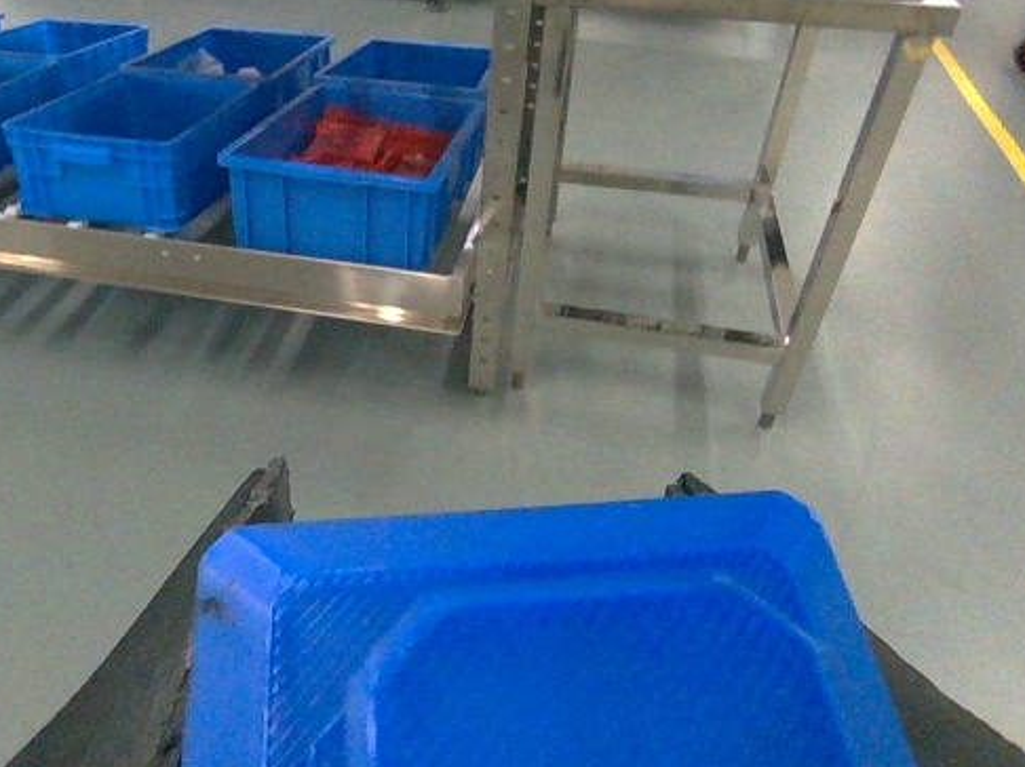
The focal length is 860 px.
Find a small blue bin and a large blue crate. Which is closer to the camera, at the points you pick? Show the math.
Small blue bin: pixel (91, 51), depth: about 193.6 cm
Large blue crate: pixel (663, 652), depth: about 6.1 cm
Comparison: 6.1 < 193.6
Closer to the camera: large blue crate
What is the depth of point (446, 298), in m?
1.335
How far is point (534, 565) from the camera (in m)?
0.064
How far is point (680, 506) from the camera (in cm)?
6.8
